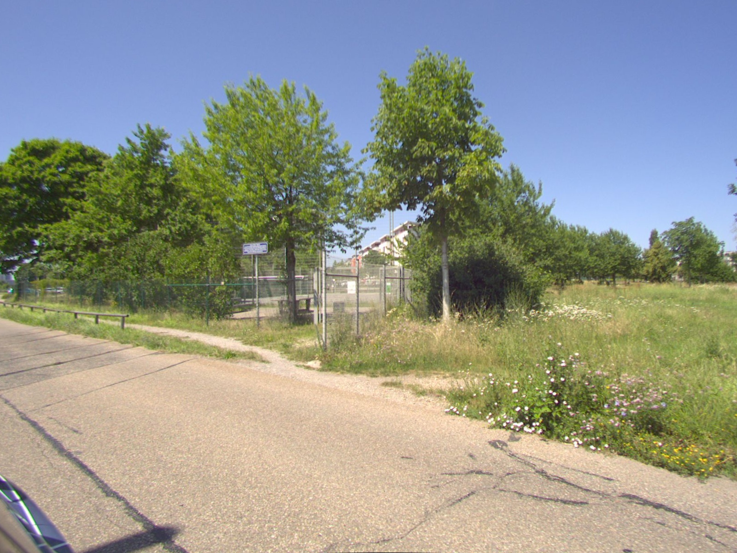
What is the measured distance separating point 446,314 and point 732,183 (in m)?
19.9

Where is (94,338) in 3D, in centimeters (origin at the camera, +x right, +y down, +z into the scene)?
(-800, 175, 1383)

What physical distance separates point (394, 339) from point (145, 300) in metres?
19.9

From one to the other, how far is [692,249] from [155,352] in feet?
168

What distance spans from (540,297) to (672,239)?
4251 cm

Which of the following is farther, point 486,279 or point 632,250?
point 632,250

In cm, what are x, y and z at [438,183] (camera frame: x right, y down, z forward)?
(172, -220, 1106)

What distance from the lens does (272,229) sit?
19.3 meters

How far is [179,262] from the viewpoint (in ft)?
64.8

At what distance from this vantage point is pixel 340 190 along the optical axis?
19.5 metres

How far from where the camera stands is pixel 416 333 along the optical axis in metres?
9.40

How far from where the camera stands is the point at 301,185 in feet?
55.5

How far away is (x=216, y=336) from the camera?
13.8 metres

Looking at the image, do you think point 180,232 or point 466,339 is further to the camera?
point 180,232

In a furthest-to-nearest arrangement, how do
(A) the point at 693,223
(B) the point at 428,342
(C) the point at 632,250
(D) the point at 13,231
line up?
(C) the point at 632,250 > (A) the point at 693,223 > (D) the point at 13,231 > (B) the point at 428,342

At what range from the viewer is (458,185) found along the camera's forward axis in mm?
10153

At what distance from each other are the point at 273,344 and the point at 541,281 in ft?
28.6

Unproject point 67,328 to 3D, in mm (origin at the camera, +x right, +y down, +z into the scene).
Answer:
(-10424, 1758, 16411)

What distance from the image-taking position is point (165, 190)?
3069 cm

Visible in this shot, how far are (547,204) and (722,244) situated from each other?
1121 inches

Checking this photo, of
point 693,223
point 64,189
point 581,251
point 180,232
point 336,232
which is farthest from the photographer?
point 581,251

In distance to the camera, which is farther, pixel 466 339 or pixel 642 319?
pixel 642 319

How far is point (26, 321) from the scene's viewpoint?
19.9 meters
